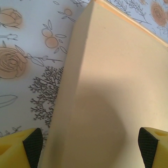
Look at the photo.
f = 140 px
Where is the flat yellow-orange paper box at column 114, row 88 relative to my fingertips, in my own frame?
0.7 inches to the right, then 0.9 inches up, then 0.9 inches forward
